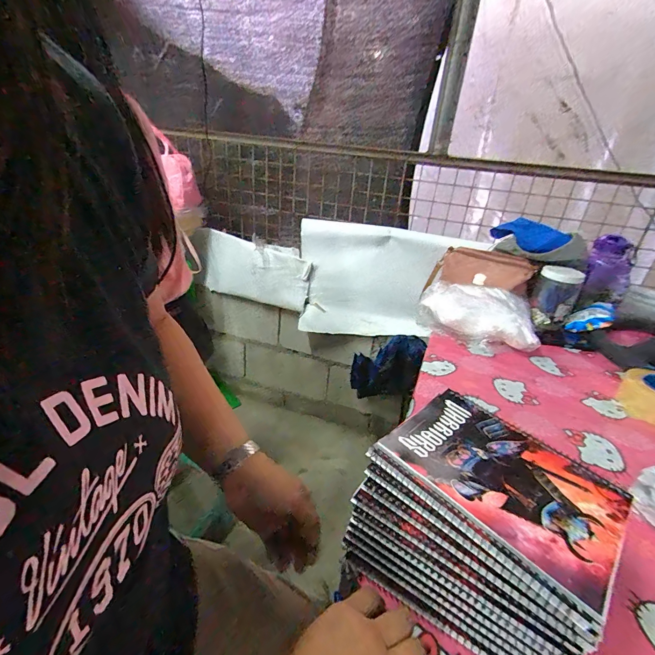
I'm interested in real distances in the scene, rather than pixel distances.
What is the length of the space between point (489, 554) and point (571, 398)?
19.87 inches

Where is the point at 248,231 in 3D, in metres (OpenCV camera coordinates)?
(-0.321, -0.389, 1.385)

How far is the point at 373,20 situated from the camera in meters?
1.52

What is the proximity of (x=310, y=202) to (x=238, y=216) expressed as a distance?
0.31 m

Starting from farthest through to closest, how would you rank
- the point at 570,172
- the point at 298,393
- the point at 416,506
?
1. the point at 298,393
2. the point at 570,172
3. the point at 416,506

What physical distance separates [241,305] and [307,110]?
3.302 ft

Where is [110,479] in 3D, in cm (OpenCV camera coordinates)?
(-10.9, 7.6, 17.1)

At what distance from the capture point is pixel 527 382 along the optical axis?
690 mm

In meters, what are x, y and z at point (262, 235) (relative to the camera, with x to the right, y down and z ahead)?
(-0.259, -0.367, 1.356)

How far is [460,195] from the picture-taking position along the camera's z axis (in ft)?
3.64

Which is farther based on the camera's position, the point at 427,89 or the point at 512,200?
the point at 427,89

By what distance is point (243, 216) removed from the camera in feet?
4.51

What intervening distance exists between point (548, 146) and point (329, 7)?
1.29m

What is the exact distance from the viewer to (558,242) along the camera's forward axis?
3.042 feet

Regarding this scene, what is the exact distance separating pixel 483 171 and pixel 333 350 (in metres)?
0.81

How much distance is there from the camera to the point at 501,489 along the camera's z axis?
1.059 ft

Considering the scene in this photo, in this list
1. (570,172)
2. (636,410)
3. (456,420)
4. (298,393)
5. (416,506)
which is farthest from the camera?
(298,393)

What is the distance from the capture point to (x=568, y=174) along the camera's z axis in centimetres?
99.6

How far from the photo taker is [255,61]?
1.60m

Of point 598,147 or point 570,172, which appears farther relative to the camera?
point 598,147

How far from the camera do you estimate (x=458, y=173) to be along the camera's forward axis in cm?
109.6

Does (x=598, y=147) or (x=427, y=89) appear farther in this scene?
(x=598, y=147)

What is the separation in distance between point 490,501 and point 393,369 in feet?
3.24
